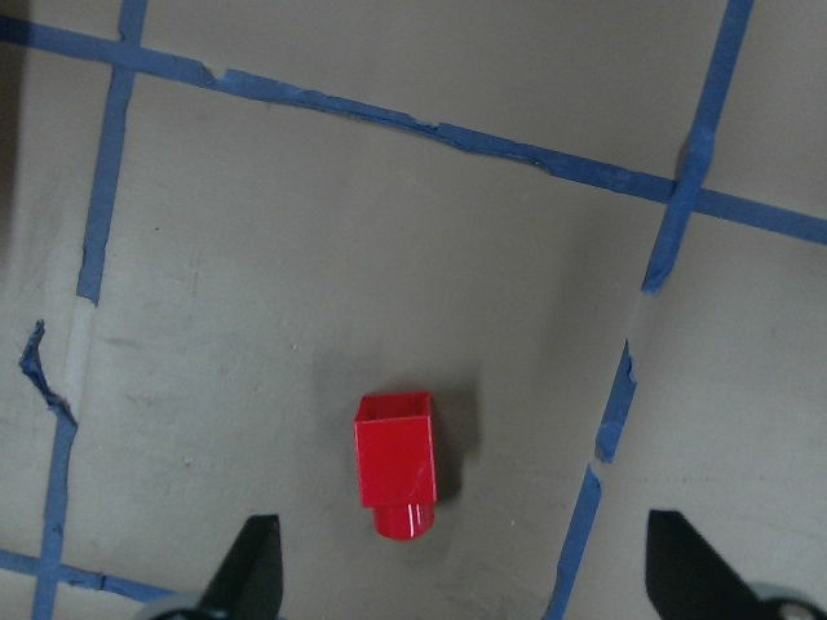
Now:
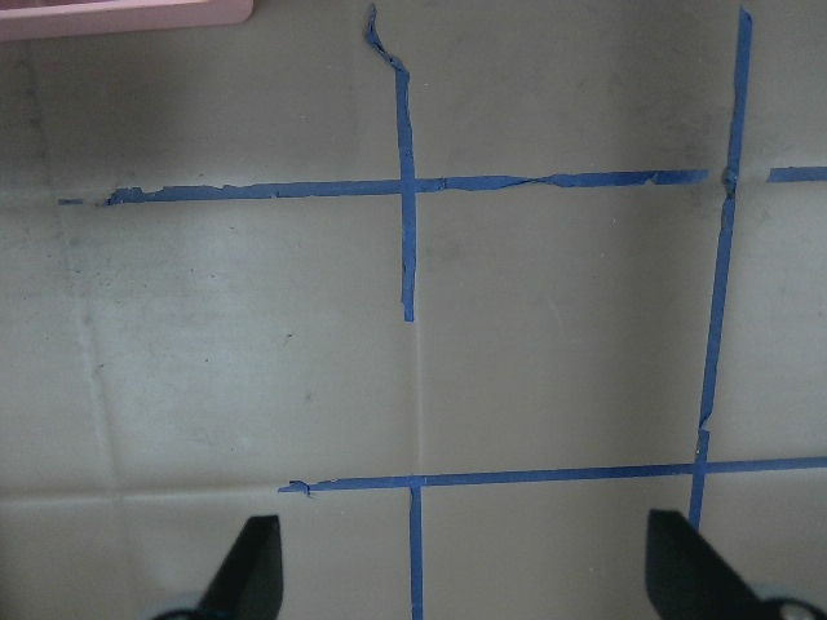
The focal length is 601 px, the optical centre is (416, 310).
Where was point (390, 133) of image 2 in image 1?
[37, 494]
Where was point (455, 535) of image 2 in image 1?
out of view
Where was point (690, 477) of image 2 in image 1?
out of view
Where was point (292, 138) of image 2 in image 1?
out of view
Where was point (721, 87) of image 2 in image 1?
[537, 567]
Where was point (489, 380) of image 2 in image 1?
out of view
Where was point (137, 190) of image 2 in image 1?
out of view
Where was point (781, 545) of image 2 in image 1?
out of view
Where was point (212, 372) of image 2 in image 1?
out of view
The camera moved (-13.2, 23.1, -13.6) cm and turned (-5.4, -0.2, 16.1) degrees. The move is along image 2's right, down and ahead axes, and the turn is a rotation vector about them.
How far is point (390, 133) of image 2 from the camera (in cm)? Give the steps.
In image 1: (37, 494)
Lens distortion: small
Without the rotation = (37, 494) rotated by (5.4, 0.2, -16.1) degrees = (108, 527)
Disparity in y = 527 - 133 = 394 px
Pixels from centre = 527 - 310 = 217 px
Depth = (focal length · move down - pixels from centre · move ahead) / disparity = (601 · 23.1 - 217 · (-13.6)) / 394 = (13883.1 - (-2951.2)) / 394 = 16834.3 / 394 = 42.7 cm
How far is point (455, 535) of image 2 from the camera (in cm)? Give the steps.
In image 1: out of view, so can't triangulate
Estimated depth ≈ 51.4 cm
